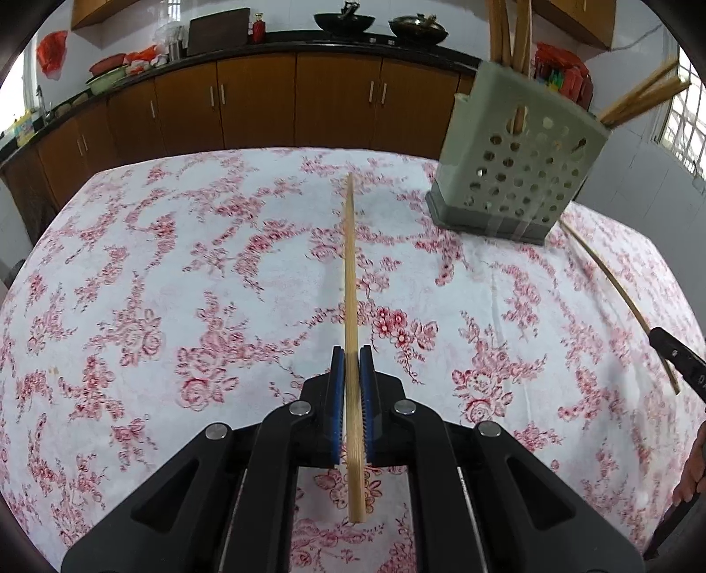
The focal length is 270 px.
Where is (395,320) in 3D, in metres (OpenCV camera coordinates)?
(0.025, 0.020, 0.157)

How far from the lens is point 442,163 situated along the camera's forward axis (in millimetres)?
209

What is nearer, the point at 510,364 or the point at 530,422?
the point at 530,422

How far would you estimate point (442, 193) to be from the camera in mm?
211

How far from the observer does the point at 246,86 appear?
943mm

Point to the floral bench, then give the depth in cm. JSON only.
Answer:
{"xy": [176, 265], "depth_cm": 16.4}

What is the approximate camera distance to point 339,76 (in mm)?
958

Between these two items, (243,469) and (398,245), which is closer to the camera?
(243,469)

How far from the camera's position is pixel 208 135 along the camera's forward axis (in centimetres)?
111.0

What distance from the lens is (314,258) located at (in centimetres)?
18.1

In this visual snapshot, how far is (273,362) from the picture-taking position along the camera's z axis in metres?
0.132

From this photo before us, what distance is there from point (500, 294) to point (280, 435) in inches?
6.91

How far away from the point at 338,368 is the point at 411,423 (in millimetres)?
39

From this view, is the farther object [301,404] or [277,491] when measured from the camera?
[301,404]

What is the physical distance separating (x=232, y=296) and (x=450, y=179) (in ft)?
0.594

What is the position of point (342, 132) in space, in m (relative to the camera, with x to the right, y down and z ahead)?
(-0.048, -0.760, 1.186)

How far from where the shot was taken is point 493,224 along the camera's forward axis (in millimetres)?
214

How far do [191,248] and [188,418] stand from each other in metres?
0.123
